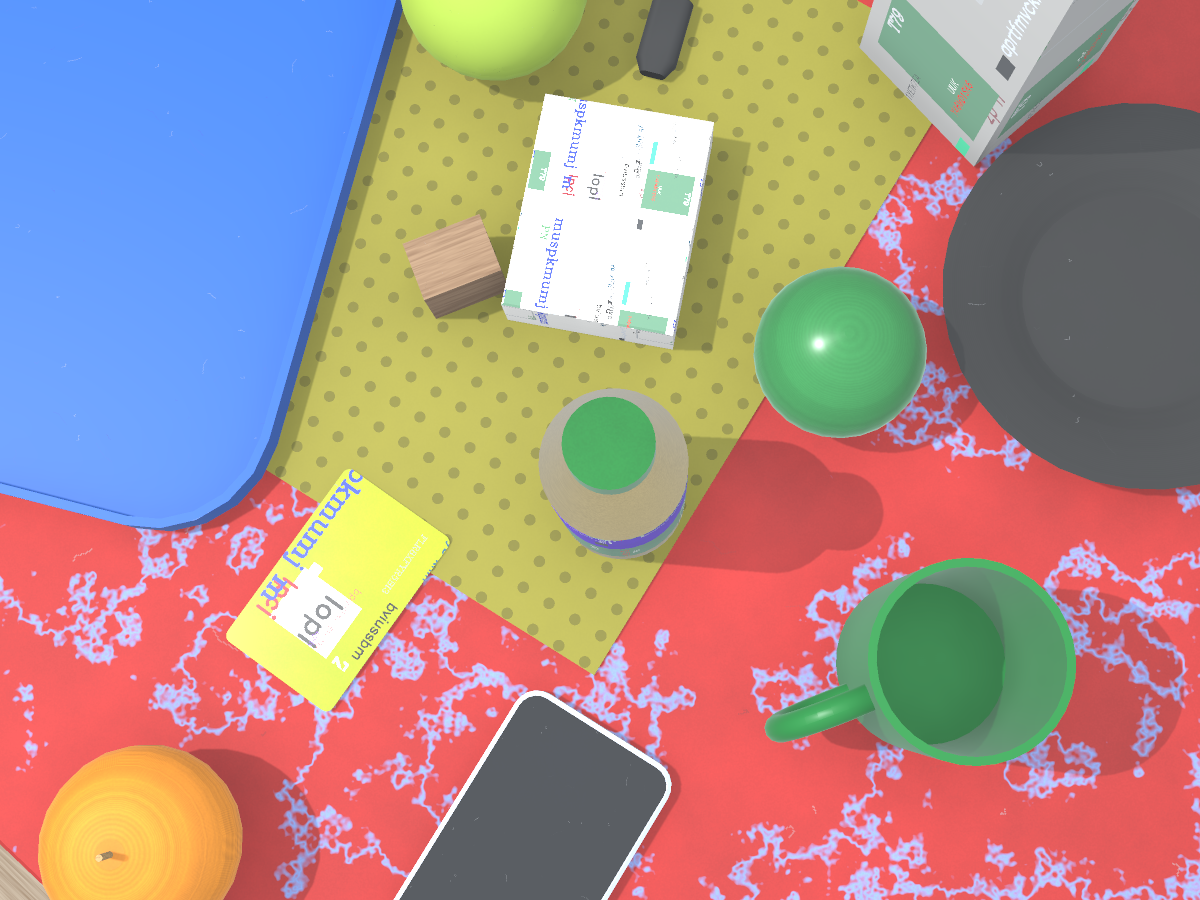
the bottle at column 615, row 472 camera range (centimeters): 47.7
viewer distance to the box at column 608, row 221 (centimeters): 60.7
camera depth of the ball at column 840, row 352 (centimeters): 55.5
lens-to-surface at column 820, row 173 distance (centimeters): 63.4
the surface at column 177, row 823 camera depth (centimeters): 54.6
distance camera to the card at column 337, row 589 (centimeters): 61.6
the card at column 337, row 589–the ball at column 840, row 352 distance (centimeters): 22.5
